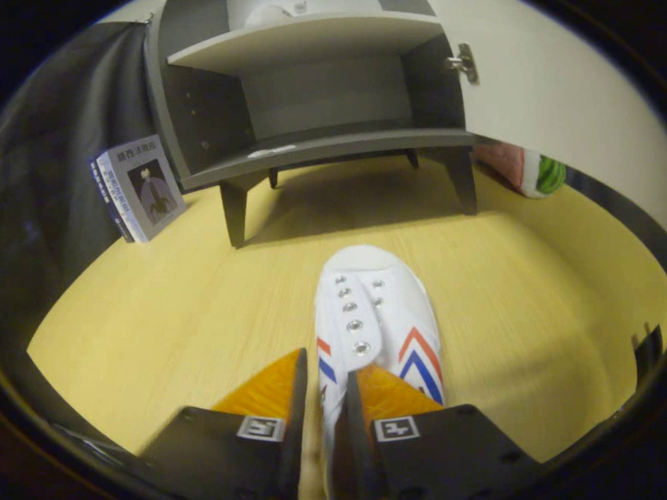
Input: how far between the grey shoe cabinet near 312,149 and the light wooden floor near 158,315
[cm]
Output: 28.6
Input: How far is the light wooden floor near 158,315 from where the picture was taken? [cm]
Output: 24.4
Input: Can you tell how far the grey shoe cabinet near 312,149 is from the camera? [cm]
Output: 24.0
